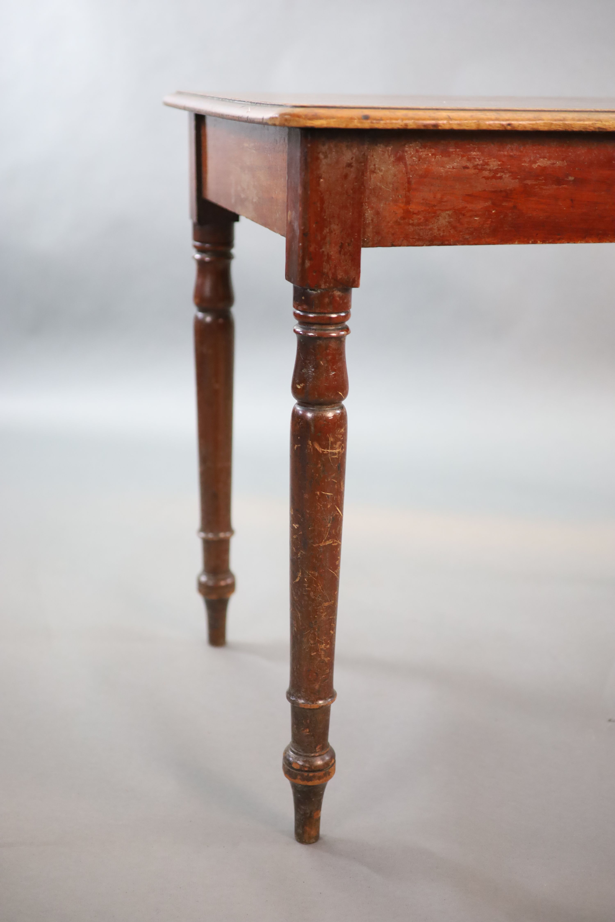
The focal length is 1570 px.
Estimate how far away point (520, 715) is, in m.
1.949
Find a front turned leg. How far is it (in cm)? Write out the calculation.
Pixel: (315, 539)
Opposite edges: (306, 839), (325, 290)
Apparent size = √((325 − 306)² + (839 − 290)²) = 549 px
Real size ≈ 56.0 cm
Depth = focal length × real size / apparent size = 1570 × 56.0 / 549 = 160.1 cm
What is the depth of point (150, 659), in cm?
208.8
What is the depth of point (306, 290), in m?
1.537
